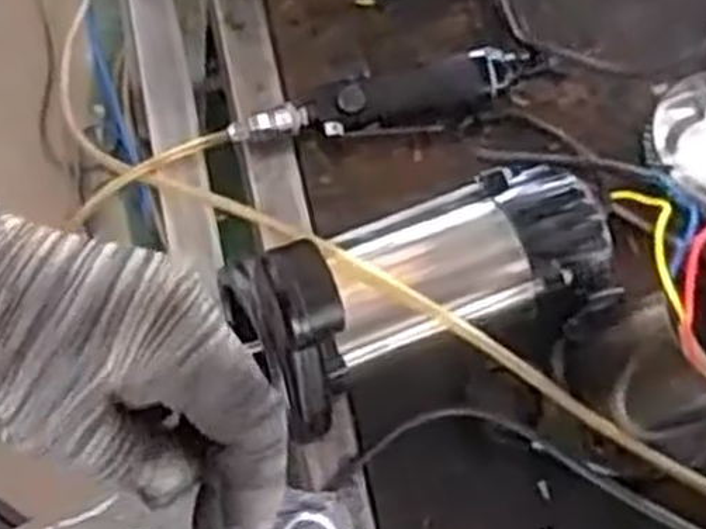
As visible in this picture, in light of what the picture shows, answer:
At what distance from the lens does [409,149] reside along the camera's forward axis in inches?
30.60

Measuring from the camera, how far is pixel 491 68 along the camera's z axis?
0.77m

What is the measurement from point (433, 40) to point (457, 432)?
0.986ft

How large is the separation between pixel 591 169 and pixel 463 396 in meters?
0.17

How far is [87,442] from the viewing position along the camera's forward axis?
13.35 inches

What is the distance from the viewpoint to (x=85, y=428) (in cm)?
33.6

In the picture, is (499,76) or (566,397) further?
(499,76)

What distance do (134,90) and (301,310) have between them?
1064 mm

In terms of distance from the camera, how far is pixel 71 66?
1.52 m

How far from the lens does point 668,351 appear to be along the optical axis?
2.034 feet

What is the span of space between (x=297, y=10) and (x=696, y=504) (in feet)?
1.44

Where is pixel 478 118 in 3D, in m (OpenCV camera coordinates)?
(0.089, -0.108, 0.795)

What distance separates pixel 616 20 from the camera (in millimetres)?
854

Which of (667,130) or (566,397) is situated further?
(667,130)

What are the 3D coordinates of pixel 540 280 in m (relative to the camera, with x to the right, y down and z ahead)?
(0.113, 0.009, 0.686)

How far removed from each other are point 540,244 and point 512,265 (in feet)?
0.09

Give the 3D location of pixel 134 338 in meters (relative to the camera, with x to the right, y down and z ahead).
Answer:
(-0.070, 0.024, 0.332)

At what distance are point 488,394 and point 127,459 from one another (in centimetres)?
40.3

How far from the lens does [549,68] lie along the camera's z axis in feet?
2.61

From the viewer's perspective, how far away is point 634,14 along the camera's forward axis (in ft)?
2.81
